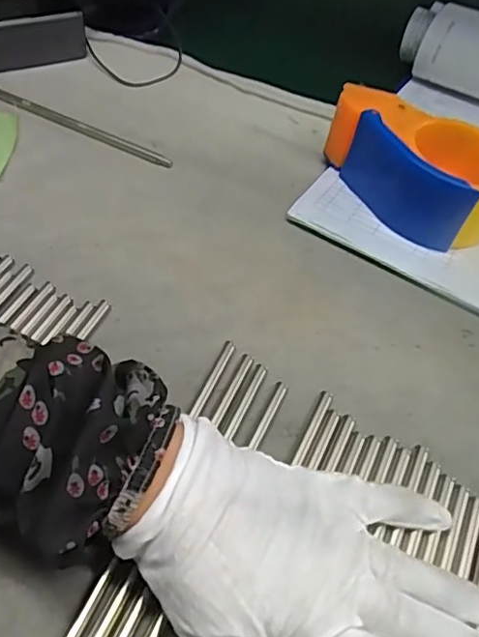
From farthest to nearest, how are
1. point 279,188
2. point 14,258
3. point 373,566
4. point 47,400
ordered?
point 279,188, point 14,258, point 373,566, point 47,400

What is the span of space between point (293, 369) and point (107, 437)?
0.512ft

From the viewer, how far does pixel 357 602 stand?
9.80 inches

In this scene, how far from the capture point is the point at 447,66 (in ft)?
1.812

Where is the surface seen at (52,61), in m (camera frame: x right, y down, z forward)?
(-0.192, -0.265, 0.548)

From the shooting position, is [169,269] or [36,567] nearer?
[36,567]

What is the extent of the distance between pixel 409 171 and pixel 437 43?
226mm

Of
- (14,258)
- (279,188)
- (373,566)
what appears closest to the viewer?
(373,566)

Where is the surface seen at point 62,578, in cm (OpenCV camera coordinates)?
(-8.2, 11.9, 26.6)

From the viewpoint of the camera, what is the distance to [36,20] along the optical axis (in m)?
0.521

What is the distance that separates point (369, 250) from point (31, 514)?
0.295 m

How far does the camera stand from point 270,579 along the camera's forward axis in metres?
0.237

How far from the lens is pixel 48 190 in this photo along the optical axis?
16.74 inches

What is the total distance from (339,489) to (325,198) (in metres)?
0.238

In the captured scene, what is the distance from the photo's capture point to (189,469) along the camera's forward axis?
239 millimetres

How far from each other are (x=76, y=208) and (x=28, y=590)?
25.9 centimetres

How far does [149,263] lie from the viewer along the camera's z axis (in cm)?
39.1

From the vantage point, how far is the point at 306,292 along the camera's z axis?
39.4 centimetres

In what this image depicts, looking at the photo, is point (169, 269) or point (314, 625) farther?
point (169, 269)

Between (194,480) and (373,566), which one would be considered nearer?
(194,480)

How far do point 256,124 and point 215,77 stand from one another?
0.099m

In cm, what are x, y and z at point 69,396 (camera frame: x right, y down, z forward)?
(-6.8, 3.1, 22.3)

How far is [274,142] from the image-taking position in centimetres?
49.6
